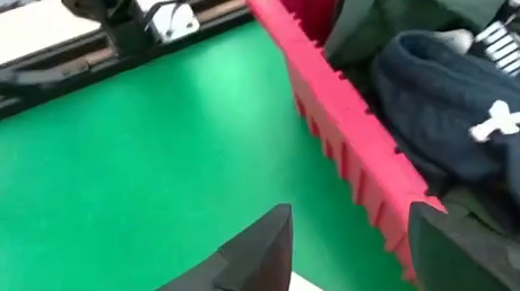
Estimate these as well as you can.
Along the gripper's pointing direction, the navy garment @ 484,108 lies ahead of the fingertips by 0.22 meters.
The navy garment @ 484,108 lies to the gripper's right.
